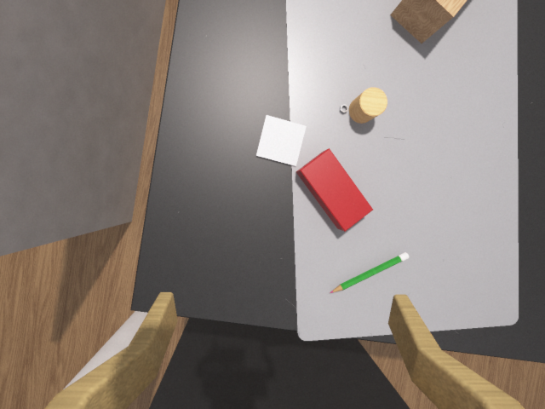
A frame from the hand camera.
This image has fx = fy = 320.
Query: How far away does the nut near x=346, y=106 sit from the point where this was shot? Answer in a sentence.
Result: Its depth is about 412 mm.
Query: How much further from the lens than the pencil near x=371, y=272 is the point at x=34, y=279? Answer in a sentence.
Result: Depth difference is 777 mm.
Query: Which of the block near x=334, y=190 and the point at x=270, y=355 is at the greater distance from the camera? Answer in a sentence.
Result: The point at x=270, y=355 lies farther out.
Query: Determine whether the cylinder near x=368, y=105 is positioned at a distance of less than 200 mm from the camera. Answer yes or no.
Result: no
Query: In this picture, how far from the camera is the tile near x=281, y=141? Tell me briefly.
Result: Close to 408 mm.
